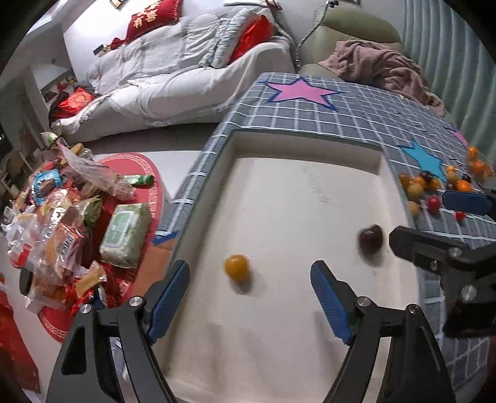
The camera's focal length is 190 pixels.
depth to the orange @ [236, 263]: 0.147 m
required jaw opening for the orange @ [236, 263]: 0.019 m
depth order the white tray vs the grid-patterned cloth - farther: the grid-patterned cloth
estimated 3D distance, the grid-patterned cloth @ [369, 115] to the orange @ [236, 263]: 0.411 m
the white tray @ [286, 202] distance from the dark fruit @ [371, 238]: 0.095 m
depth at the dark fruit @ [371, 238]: 0.146 m
